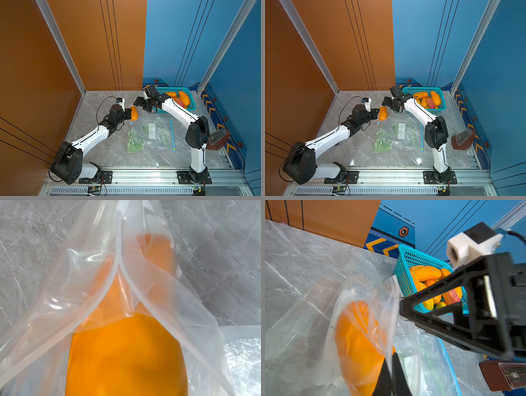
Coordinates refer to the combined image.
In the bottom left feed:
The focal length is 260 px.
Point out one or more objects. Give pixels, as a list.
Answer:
- clear plastic zip-top bag [29, 323]

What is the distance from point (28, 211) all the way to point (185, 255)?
251mm

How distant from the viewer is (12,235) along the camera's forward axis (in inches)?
15.76

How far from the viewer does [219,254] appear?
23.9cm

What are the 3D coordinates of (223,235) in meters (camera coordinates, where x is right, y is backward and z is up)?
(0.081, -0.235, 0.053)

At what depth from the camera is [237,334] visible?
0.790ft

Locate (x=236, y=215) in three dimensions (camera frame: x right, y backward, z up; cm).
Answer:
(9.0, -22.7, 6.7)

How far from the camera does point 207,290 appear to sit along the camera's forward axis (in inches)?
9.82

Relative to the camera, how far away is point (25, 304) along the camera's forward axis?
0.403 m

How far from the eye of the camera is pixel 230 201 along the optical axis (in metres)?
0.228

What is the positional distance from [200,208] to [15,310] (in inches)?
12.77

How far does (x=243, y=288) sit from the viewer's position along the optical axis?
233mm

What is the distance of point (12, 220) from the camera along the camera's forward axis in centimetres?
39.6

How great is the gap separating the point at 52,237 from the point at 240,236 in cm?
24.1
